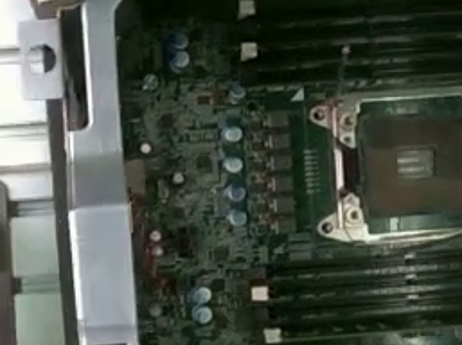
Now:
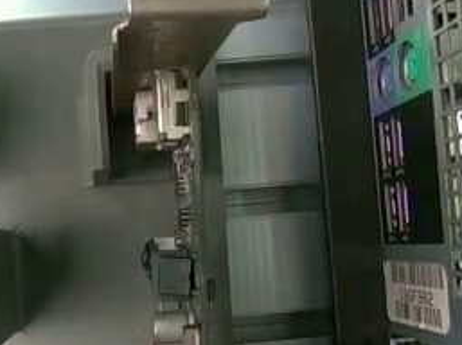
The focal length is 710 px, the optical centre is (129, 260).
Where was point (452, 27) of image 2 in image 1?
hidden
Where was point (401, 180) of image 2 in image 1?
hidden
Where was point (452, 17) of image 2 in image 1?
hidden
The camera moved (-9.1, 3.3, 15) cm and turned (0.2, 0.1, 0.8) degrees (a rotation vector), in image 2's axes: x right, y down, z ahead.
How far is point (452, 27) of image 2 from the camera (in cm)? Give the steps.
Match in image 1: hidden, so can't triangulate
Estimated depth: about 15.7 cm
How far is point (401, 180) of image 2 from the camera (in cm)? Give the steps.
Match in image 1: hidden, so can't triangulate
Estimated depth: about 18.9 cm
